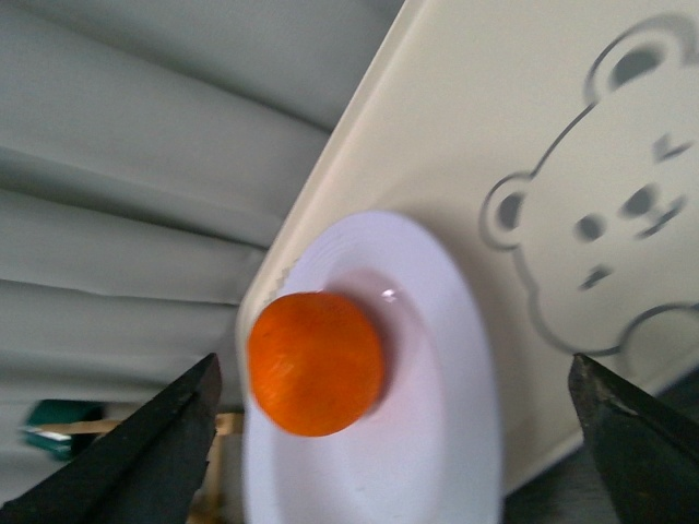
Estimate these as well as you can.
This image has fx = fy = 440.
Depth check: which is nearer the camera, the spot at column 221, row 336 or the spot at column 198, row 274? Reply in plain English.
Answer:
Pretty sure it's the spot at column 198, row 274.
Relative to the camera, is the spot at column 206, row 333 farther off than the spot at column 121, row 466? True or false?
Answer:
true
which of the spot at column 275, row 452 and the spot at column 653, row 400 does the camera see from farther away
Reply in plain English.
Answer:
The spot at column 275, row 452 is further away.
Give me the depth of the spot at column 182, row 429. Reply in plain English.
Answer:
Depth: 0.081 m.
